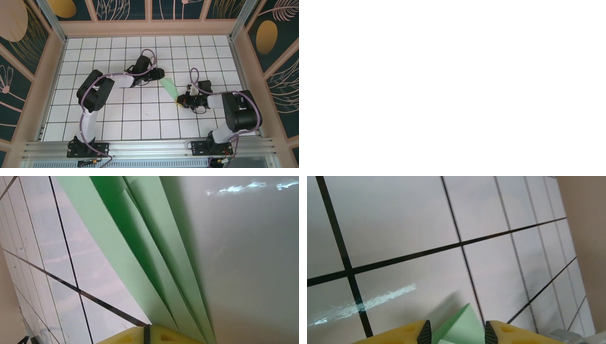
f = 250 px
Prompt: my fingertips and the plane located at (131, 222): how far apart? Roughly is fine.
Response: Around 5cm, I'd say.

